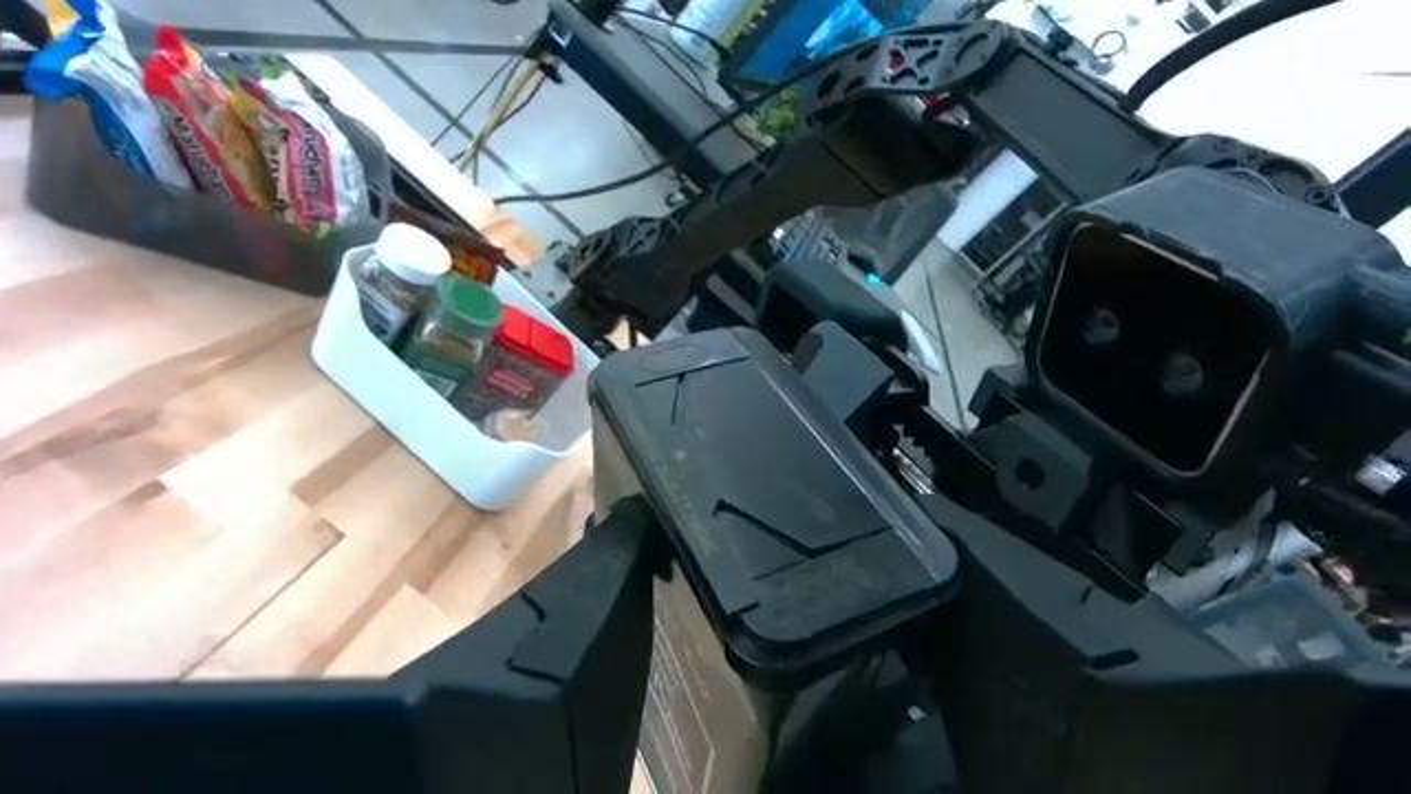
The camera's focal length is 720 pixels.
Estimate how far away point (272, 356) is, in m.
0.47
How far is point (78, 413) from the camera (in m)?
0.36
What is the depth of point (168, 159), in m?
0.43
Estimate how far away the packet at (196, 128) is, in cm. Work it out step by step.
Real span ≈ 3.8 cm
Opposite edges: (175, 140), (231, 110)
Span in the image = √((231 − 175)² + (140 − 110)²) = 64 px
Distance = focal length × real span ÷ span in the image = 720 × 3.8 ÷ 64 = 42.8 cm
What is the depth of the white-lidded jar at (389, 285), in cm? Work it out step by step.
Real span ≈ 6.9 cm
Opposite edges: (364, 319), (428, 234)
Span in the image = √((428 − 364)² + (319 − 234)²) = 106 px
Distance = focal length × real span ÷ span in the image = 720 × 6.9 ÷ 106 = 46.9 cm
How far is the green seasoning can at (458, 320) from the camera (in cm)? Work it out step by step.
Real span ≈ 7.5 cm
Opposite edges: (424, 380), (481, 283)
Span in the image = √((481 − 424)² + (380 − 283)²) = 113 px
Distance = focal length × real span ÷ span in the image = 720 × 7.5 ÷ 113 = 47.8 cm
